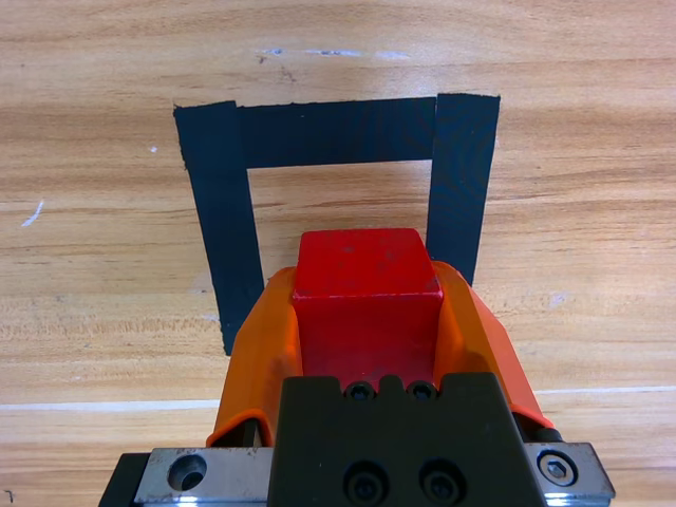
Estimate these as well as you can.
Estimate the camera's range to the point at (202, 78). (Unit: inches) A rough figure will do.
5 in.
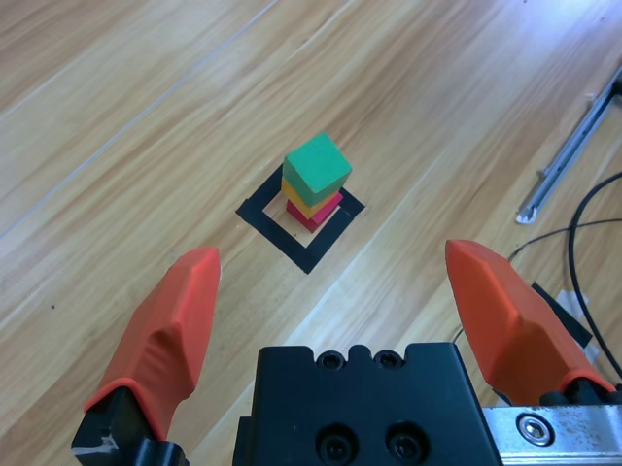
Estimate the camera's range to the point at (130, 289). (Unit: inches) A rough figure will do.
15 in.
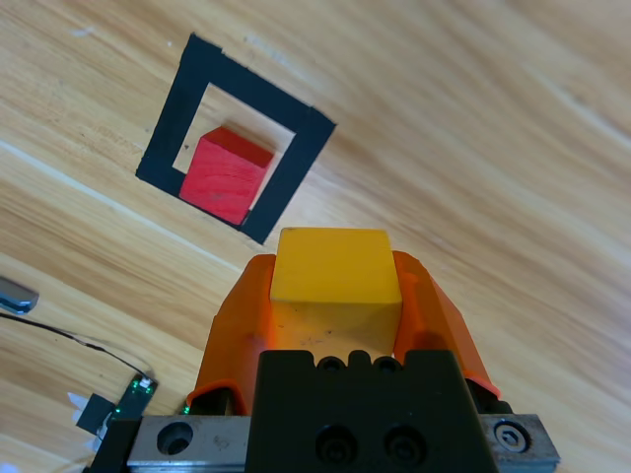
Estimate the camera's range to the point at (427, 35). (Unit: inches) A rough figure will do.
9 in.
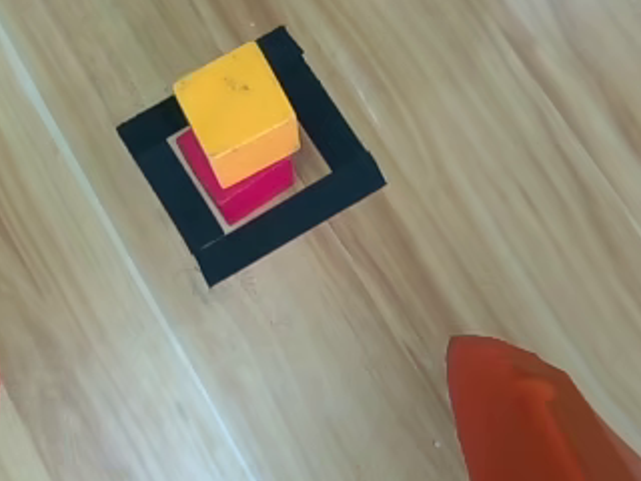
Estimate the camera's range to the point at (167, 139). (Unit: inches) A rough figure will do.
16 in.
